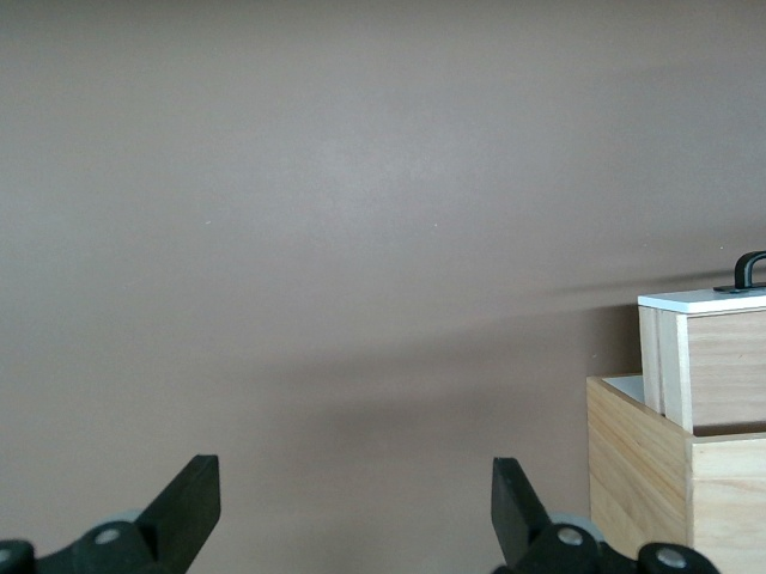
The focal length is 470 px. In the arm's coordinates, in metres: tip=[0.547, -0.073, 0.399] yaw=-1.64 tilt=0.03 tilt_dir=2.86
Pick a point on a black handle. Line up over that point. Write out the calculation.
Black handle: at (743, 269)
Where the gripper would land: (380, 304)
Error right in the image ≈ 0.343 m
Error up in the image ≈ 0.046 m
Image right, in the arm's axes = (cos(yaw), sin(yaw)) = (cos(-1.64), sin(-1.64)) = (-0.069, -0.998)
Image up, in the arm's axes = (-sin(yaw), cos(yaw)) = (0.998, -0.069)
Move = error right * image right + error up * image up = 0.343 * (-0.069, -0.998) + 0.046 * (0.998, -0.069) = (0.022, -0.345) m
Target = tip + move = (0.547, -0.073) + (0.022, -0.345) = (0.569, -0.418) m
Length of the move = sqrt(0.022^2 + (-0.345)^2) = 0.346 m
Already lined up (within 0.02 m)? 0.346 >= 0.02, so no
